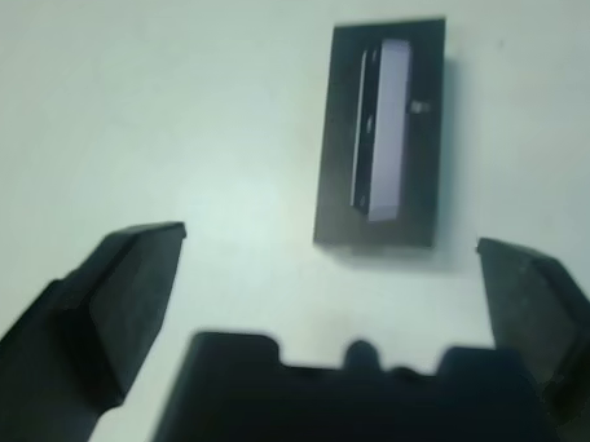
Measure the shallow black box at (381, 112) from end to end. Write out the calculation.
Real size ~ 11.5 cm
Edges: (373, 246), (388, 23)
Size in pixels = sqrt((388 - 373)**2 + (246 - 23)**2) = 224 px
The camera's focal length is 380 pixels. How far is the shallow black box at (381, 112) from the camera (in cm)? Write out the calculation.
Depth = focal length * real size / size in pixels = 380 * 11.5 / 224 = 19.5 cm
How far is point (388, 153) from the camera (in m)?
0.185
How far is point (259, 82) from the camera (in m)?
0.228
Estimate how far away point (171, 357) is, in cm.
22.2
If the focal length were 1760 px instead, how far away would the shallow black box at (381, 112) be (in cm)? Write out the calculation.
Depth = focal length * real size / size in pixels = 1760 * 11.5 / 224 = 90.4 cm
